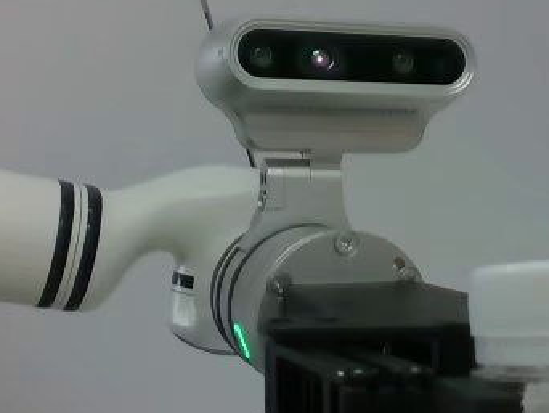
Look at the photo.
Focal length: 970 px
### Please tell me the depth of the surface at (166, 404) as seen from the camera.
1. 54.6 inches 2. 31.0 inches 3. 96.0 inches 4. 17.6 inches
2

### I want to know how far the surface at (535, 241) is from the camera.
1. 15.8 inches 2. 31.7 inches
2

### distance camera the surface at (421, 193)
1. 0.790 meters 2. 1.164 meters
1

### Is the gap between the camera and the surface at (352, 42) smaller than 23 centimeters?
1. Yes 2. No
2

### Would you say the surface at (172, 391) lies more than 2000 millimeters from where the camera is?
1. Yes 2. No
2

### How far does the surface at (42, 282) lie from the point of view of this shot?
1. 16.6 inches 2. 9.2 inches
1

